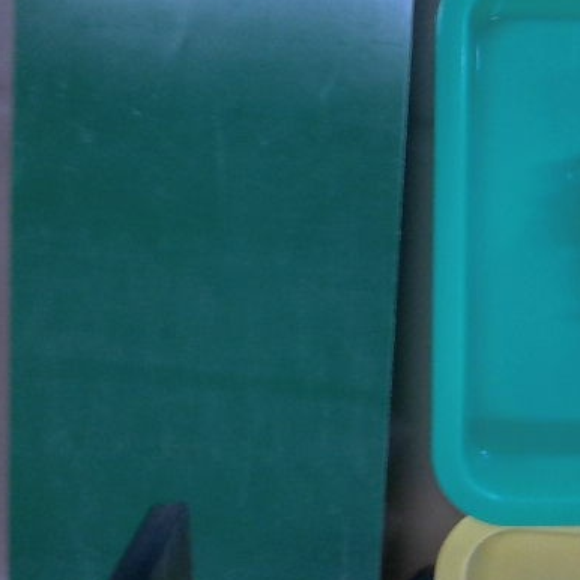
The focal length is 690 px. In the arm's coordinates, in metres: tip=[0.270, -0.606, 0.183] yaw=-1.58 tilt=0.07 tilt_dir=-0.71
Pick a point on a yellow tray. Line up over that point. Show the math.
Yellow tray: pixel (526, 576)
Spot straight below the gripper: (366, 401)
Gap right in the image ~ 0.084 m
Gap up in the image ~ -0.110 m
Image right, in the arm's axes = (cos(yaw), sin(yaw)) = (cos(-1.58), sin(-1.58)) = (-0.009, -1.000)
Image up, in the arm's axes = (-sin(yaw), cos(yaw)) = (1.000, -0.009)
Move = gap right * image right + gap up * image up = 0.084 * (-0.009, -1.000) + (-0.110) * (1.000, -0.009) = (-0.111, -0.083) m
Target = tip + move = (0.270, -0.606) + (-0.111, -0.083) = (0.159, -0.689) m
Length of the move = sqrt((-0.111)**2 + (-0.083)**2) = 0.139 m
Lined up before the move (within 0.02 m)? 0.139 >= 0.02, so no
